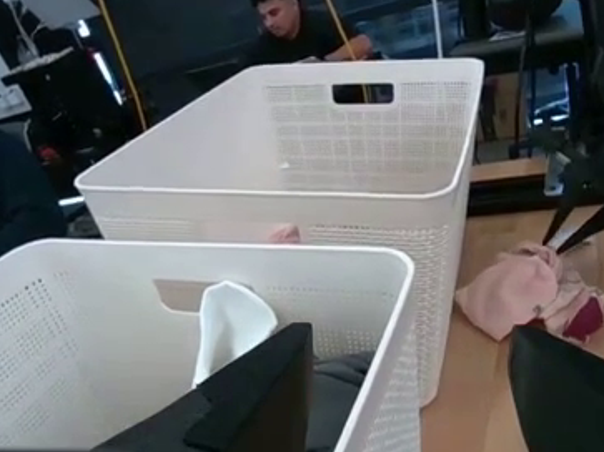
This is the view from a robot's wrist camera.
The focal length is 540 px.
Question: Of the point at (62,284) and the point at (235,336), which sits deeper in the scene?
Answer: the point at (62,284)

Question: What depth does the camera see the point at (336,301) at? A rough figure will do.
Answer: about 12in

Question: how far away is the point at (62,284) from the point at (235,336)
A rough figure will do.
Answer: about 6in

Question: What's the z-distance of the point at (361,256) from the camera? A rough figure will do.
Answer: about 11in

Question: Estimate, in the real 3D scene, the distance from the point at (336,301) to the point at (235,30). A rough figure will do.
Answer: about 137in

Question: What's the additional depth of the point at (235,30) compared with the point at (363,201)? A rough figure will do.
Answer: about 125in

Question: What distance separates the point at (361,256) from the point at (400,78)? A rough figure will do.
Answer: about 17in

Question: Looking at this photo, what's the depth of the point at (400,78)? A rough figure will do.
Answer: about 26in

